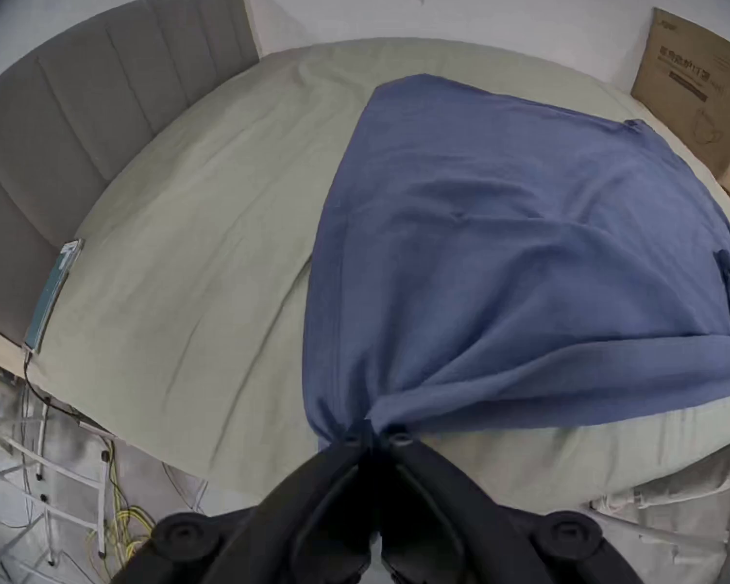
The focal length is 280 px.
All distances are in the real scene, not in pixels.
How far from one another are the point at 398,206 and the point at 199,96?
72.8 centimetres

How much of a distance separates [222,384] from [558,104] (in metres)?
0.604

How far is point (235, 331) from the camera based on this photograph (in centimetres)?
15.7

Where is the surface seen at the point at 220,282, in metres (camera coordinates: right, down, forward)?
(-0.102, -0.008, 0.179)

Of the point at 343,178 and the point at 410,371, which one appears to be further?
the point at 343,178

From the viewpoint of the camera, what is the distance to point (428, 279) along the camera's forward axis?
0.157 m

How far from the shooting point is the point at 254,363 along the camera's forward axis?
0.480ft

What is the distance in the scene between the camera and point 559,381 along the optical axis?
11.9 centimetres

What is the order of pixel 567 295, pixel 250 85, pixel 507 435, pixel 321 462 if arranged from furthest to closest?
1. pixel 250 85
2. pixel 567 295
3. pixel 507 435
4. pixel 321 462

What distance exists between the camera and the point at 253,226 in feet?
0.670

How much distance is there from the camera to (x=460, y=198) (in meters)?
0.187

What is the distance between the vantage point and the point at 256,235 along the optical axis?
19.9cm

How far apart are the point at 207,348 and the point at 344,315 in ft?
0.297

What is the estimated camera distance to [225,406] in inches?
5.25

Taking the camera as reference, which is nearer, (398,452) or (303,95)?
(398,452)

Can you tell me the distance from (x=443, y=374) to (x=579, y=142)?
14.09 inches

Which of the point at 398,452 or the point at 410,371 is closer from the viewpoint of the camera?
the point at 398,452

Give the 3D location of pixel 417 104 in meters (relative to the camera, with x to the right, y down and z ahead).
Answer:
(0.066, -0.248, 0.307)

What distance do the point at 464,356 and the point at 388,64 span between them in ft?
1.921

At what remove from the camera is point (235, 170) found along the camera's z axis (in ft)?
0.843

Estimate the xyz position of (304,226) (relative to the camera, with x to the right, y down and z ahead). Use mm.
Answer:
(-44, -48, 197)

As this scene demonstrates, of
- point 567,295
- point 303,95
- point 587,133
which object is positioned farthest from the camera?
point 303,95

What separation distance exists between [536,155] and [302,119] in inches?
10.99
